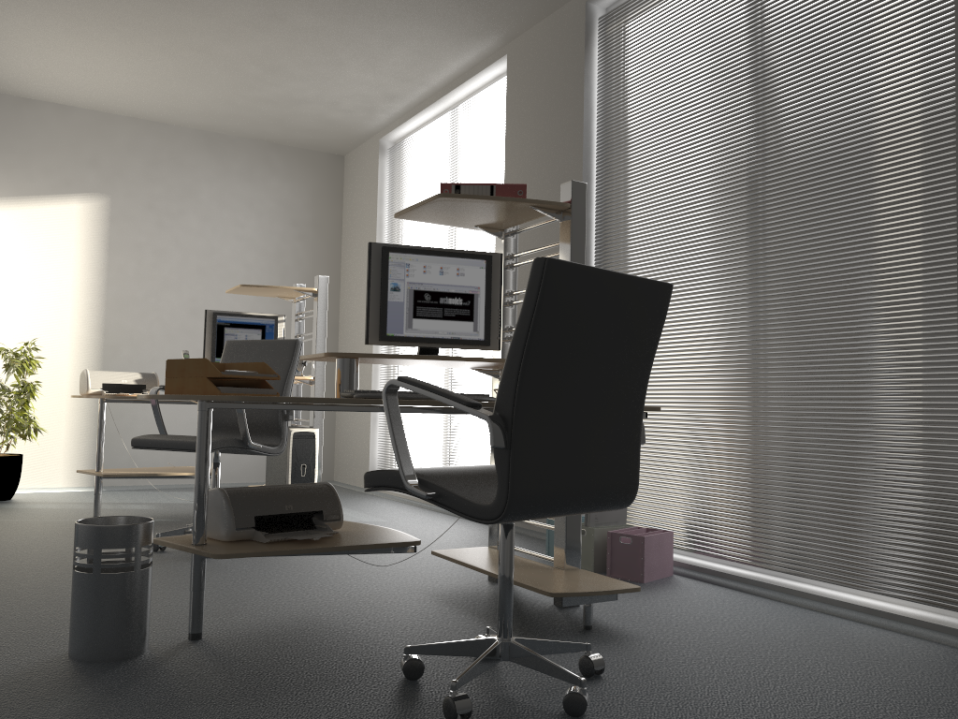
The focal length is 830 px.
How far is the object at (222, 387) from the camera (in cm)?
271.1
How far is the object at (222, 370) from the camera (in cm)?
271.4
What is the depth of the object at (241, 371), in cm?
264.8
